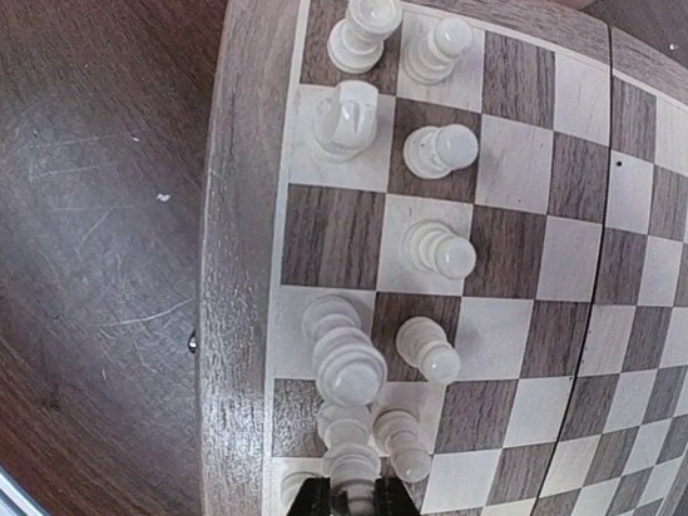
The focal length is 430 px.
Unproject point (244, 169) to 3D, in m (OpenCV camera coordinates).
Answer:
(-0.029, -0.026, 0.121)

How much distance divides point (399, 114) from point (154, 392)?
0.441 ft

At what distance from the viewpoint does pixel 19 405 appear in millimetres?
140

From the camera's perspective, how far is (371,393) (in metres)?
0.085

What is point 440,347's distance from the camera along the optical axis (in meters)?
0.113

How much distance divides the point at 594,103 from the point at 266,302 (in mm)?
140

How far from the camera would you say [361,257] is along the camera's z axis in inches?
5.11

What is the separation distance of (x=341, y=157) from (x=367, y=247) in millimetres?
28

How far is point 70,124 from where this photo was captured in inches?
5.14

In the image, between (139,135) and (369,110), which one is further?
(139,135)

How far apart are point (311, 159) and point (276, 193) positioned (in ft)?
0.047

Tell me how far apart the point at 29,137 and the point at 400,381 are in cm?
16.5

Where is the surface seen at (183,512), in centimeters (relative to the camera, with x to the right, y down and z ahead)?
(-7.2, 11.4, 15.8)

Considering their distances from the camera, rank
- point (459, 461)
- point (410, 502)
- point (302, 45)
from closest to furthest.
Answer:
point (410, 502), point (302, 45), point (459, 461)

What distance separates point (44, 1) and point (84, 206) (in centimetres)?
8.9

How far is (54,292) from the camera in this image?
0.451ft

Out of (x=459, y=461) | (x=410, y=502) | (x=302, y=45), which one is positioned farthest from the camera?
(x=459, y=461)

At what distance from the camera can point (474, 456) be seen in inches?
5.81

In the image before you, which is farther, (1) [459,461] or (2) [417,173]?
(1) [459,461]

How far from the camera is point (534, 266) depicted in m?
0.140

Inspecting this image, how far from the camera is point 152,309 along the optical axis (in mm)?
145

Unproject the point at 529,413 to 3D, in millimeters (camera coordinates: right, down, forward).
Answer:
(73, 61, 149)
